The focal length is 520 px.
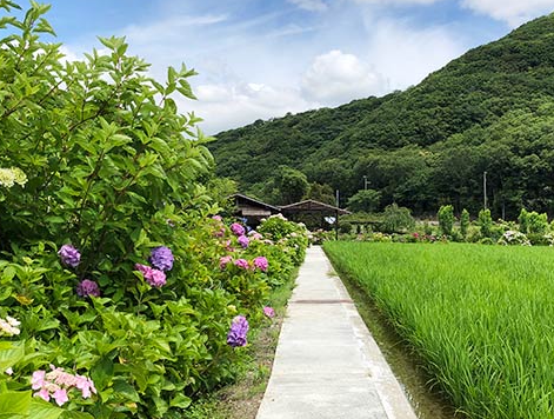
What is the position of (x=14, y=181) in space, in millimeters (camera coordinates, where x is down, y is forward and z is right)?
(-89, 1749, -840)

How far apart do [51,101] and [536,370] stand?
2.34 meters

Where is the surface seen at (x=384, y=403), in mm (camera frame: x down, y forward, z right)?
(970, 2581, 538)

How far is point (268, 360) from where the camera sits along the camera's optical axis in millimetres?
3560

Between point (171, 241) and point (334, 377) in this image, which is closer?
point (171, 241)

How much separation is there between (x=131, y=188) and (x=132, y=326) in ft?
1.83

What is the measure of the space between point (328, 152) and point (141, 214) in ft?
182

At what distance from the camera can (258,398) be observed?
2.77m

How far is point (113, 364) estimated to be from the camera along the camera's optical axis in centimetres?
148

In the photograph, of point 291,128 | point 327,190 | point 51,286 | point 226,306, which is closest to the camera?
point 51,286

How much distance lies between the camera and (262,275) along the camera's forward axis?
19.2ft

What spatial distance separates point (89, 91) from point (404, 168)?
162 feet

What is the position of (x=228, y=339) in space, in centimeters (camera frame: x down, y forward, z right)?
(66, 268, -24)

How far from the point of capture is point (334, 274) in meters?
9.97

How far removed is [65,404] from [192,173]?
0.99 m

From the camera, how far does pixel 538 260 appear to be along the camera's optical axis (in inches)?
330

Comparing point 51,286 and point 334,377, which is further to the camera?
point 334,377

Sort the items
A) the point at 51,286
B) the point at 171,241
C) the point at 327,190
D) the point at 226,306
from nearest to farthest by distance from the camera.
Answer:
1. the point at 51,286
2. the point at 171,241
3. the point at 226,306
4. the point at 327,190

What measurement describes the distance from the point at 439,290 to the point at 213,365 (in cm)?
273

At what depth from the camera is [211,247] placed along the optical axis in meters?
3.36

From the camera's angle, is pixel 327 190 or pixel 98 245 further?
pixel 327 190

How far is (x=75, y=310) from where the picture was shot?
1967 millimetres

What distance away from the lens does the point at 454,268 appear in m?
6.68
